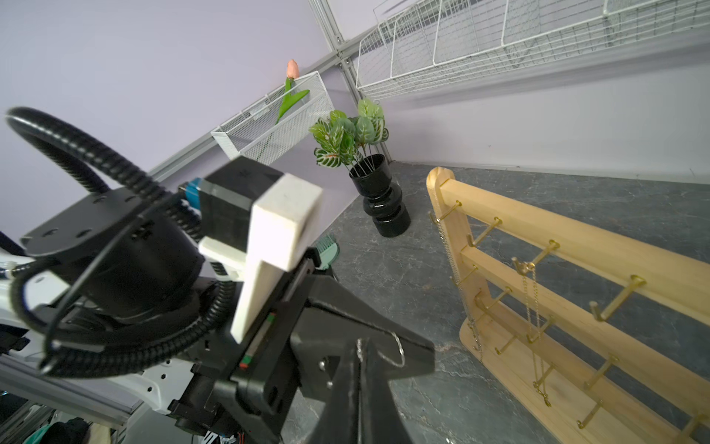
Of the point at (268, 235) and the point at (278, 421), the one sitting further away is the point at (278, 421).
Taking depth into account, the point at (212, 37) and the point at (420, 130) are 587 millimetres apart.
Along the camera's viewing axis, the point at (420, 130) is 774 millimetres out.
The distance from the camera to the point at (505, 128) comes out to 590 millimetres.
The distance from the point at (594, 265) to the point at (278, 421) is 192 millimetres.
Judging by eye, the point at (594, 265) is 147 millimetres from the camera.
